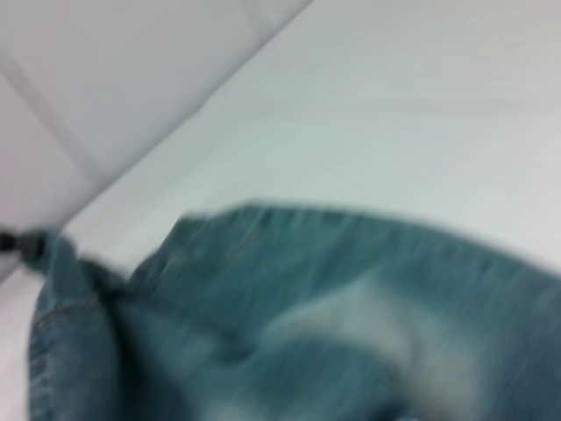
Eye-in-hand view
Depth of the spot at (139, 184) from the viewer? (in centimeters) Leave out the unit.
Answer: 83.1
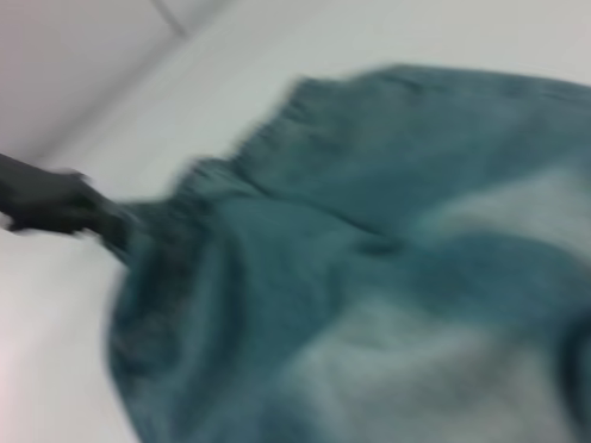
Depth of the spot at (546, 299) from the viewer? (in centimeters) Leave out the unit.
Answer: 33.7
